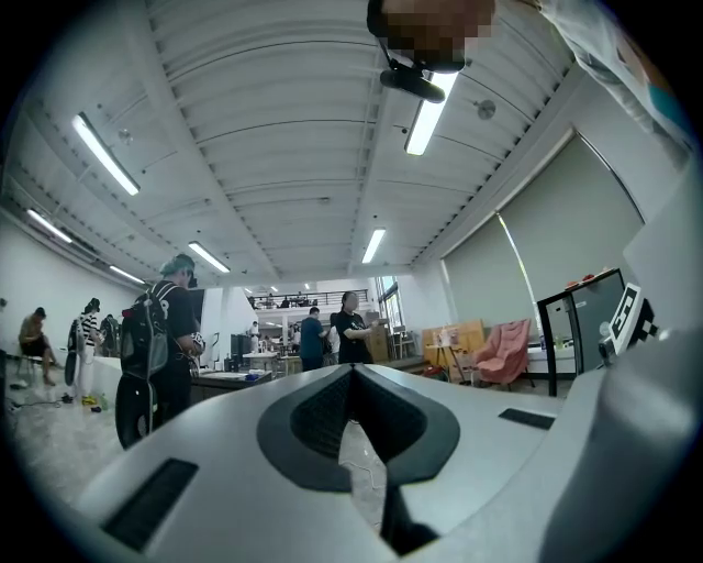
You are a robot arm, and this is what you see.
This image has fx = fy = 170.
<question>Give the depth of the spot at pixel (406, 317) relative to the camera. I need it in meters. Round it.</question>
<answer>4.8</answer>
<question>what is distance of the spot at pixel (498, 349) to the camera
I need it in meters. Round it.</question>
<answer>1.8</answer>
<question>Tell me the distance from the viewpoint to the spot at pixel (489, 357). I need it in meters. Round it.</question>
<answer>1.7</answer>
